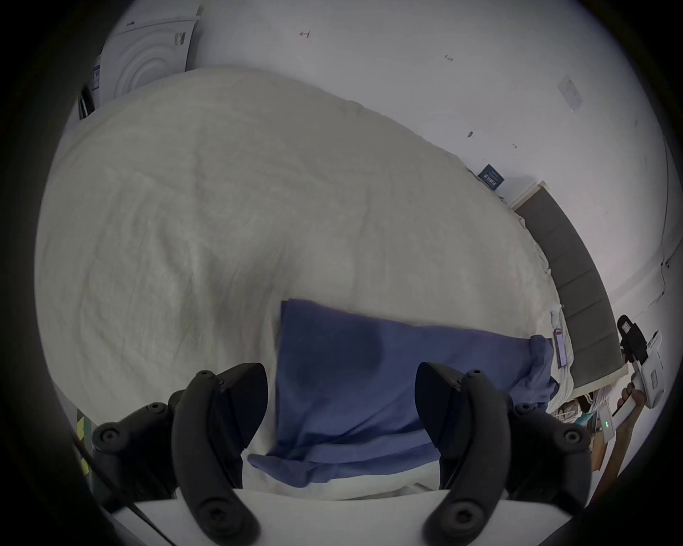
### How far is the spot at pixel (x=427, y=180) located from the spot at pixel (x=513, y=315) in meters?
0.327

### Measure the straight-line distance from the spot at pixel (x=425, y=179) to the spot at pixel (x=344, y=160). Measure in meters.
0.181

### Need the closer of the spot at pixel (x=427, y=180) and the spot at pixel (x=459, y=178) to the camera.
spot at pixel (x=427, y=180)

